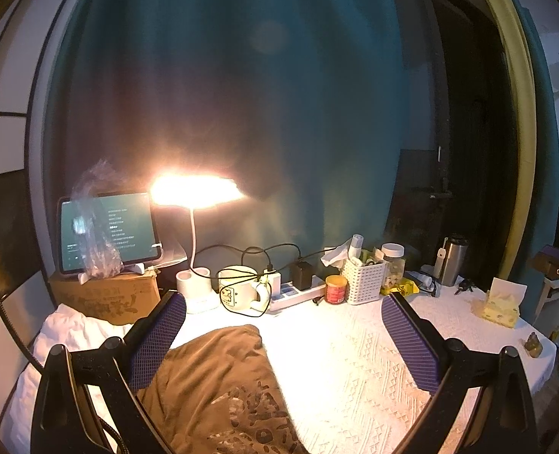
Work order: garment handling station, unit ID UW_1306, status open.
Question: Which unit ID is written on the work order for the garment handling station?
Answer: The unit ID on the work order is UW_1306.

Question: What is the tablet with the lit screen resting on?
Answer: a brown cardboard box

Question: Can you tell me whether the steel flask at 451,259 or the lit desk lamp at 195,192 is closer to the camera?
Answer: the lit desk lamp

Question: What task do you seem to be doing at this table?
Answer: handling or folding a brown garment

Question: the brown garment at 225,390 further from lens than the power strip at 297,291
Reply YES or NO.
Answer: NO

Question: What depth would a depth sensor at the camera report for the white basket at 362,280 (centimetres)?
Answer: 54.7 cm

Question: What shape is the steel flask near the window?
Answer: It is a tall, upright cylinder.

